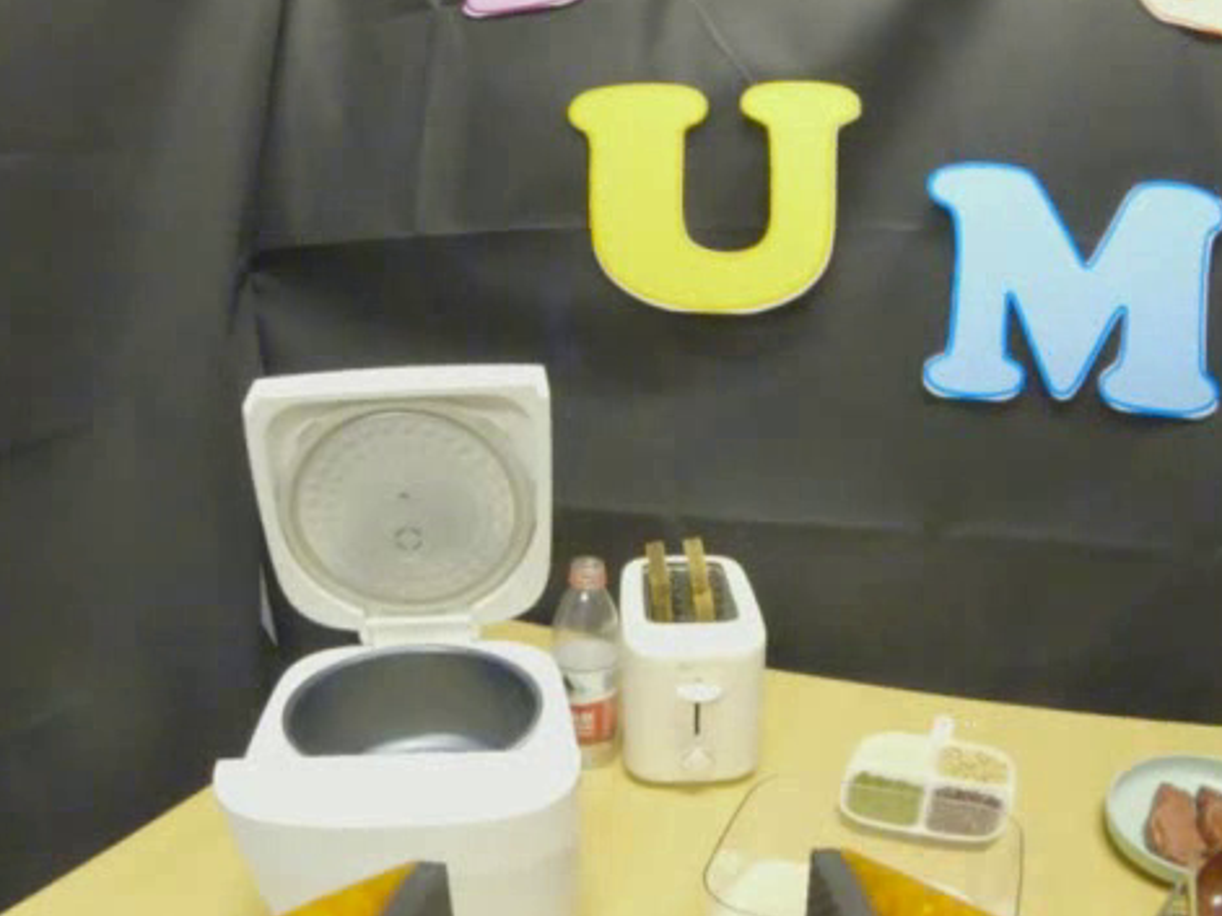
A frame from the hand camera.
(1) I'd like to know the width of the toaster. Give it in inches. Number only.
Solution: 5.0
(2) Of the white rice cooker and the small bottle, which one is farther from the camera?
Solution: small bottle
